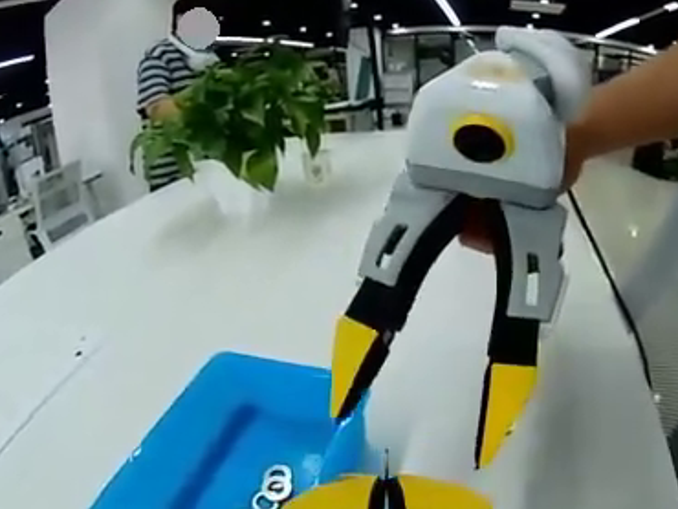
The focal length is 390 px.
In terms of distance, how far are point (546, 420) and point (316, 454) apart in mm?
170

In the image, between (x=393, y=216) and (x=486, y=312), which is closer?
(x=393, y=216)

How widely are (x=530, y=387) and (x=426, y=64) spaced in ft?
21.729

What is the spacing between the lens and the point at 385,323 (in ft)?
0.582

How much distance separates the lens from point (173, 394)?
312mm

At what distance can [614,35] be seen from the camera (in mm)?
4120

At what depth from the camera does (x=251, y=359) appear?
0.871 feet

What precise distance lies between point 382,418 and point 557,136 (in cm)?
22.1

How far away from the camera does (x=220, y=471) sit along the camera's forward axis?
0.754 feet

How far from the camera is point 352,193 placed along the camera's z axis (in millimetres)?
824

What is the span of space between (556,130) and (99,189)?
3.138 m

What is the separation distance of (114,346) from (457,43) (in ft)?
21.560

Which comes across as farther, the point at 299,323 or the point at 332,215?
the point at 332,215

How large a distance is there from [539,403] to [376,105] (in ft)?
6.547

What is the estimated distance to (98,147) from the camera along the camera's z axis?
262.4cm

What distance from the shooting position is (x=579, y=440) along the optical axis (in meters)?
0.210

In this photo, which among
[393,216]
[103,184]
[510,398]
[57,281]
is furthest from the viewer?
[103,184]

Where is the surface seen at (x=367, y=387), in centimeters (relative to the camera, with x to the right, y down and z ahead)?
(1.3, 6.4, 18.1)

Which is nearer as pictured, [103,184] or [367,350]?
[367,350]

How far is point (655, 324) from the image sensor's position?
0.982ft

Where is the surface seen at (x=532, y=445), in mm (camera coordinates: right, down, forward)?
(130, 129, 216)

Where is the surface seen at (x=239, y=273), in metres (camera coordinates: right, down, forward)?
(-0.138, 0.024, 0.522)

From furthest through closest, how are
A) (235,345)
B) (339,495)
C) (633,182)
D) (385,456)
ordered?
(633,182)
(235,345)
(385,456)
(339,495)
